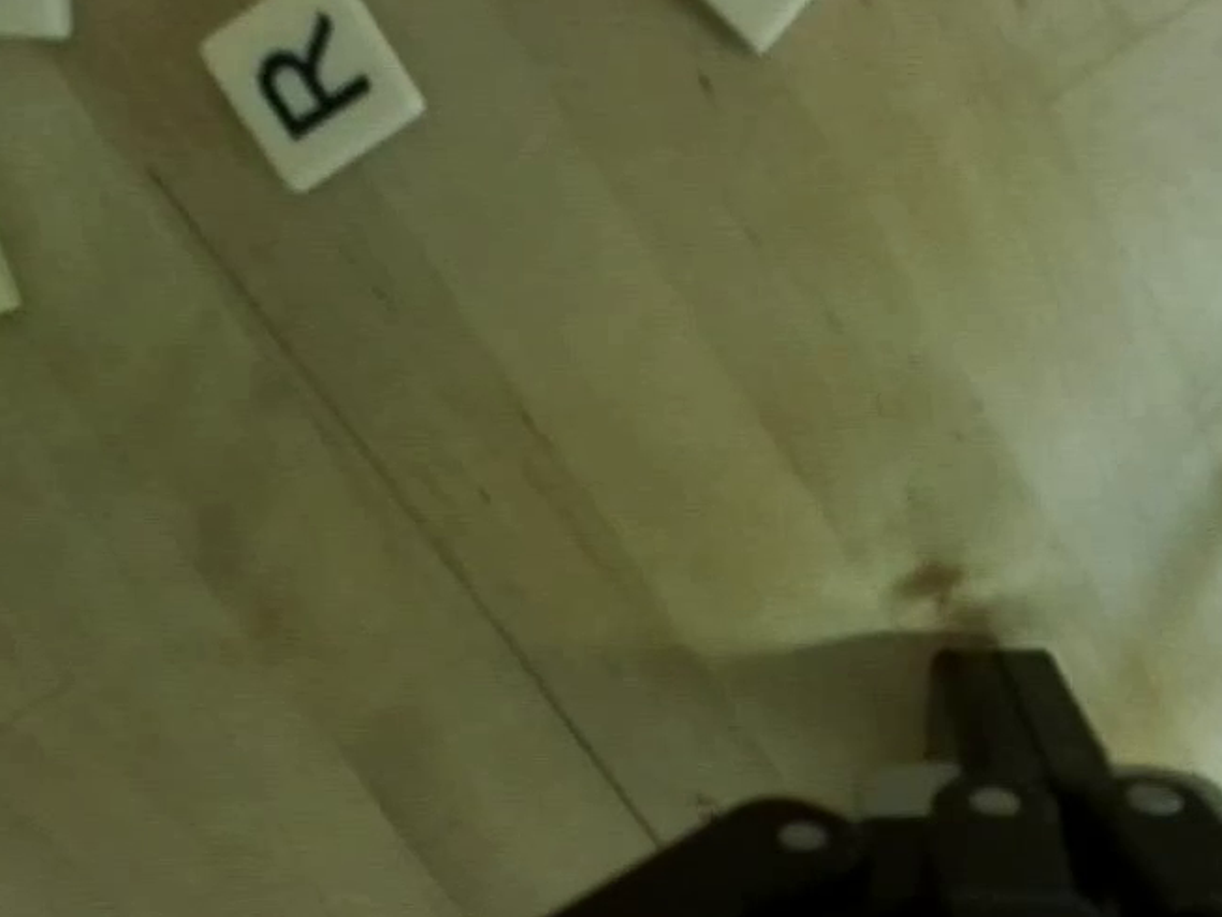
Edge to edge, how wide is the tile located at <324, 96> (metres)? 0.019
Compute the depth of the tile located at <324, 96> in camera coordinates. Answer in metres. 0.154
